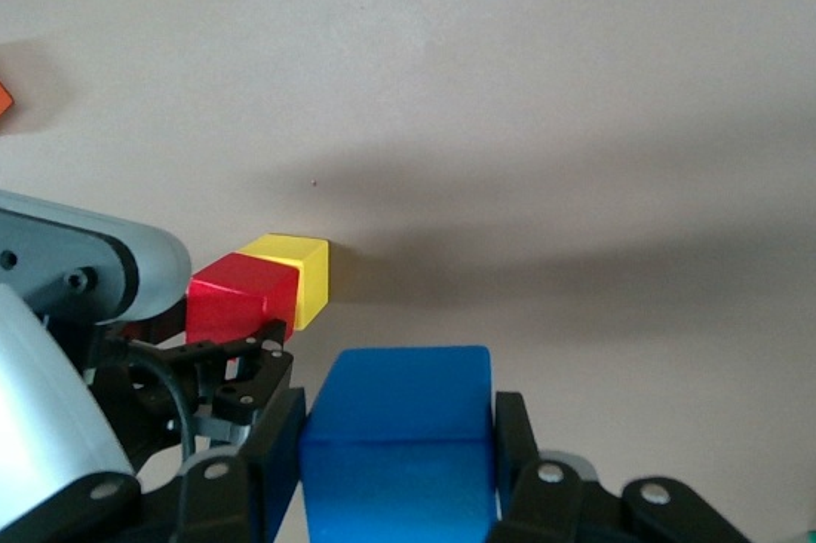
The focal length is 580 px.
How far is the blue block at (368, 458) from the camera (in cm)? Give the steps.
Actual size ≈ 4.7 cm
Opposite edges: (300, 460), (493, 456)
Size in pixels = sqrt((493 - 300)^2 + (460 - 456)^2) = 193 px
Depth = focal length * actual size / size in pixels = 580 * 4.7 / 193 = 14.1 cm
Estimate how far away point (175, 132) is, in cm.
41.6
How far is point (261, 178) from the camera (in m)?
0.413
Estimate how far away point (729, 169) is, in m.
0.357
